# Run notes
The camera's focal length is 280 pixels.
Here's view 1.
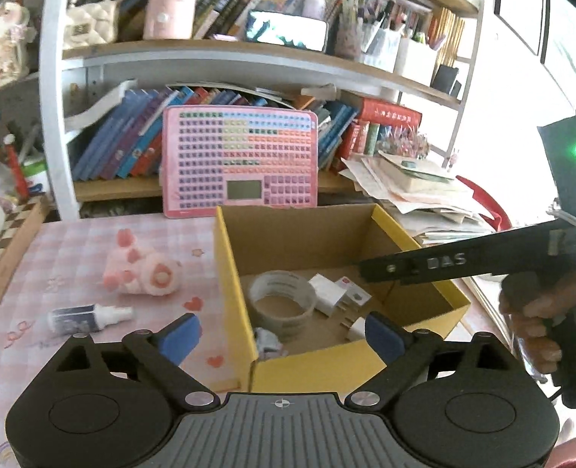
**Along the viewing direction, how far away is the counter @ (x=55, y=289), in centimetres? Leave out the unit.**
30.9

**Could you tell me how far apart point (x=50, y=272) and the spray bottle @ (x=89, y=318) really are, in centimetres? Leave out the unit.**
16.7

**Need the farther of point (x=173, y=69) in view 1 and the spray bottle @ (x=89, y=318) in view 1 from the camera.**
point (x=173, y=69) in view 1

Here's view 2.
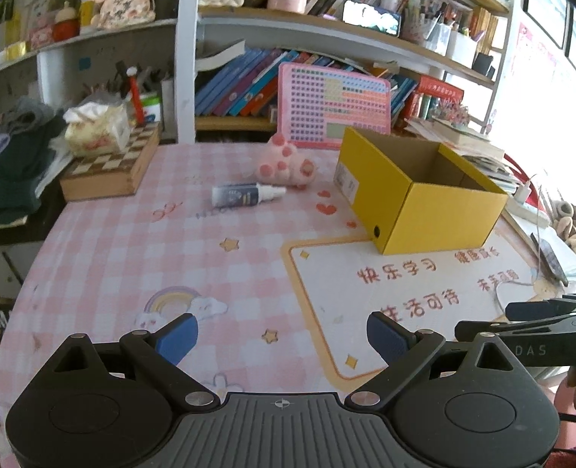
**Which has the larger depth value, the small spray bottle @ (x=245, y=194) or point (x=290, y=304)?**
small spray bottle @ (x=245, y=194)

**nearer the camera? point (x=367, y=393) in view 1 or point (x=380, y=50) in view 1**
point (x=367, y=393) in view 1

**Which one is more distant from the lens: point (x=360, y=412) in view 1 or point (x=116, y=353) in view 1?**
point (x=116, y=353) in view 1

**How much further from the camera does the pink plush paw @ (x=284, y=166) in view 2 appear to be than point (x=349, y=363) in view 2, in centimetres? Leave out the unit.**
20.6

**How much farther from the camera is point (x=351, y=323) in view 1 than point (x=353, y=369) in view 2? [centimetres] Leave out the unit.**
11.5

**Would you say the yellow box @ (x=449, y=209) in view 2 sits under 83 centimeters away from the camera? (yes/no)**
Yes.

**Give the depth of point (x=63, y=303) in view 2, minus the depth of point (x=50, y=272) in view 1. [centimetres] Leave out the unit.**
-8.7

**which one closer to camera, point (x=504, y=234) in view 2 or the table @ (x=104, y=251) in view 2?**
table @ (x=104, y=251) in view 2

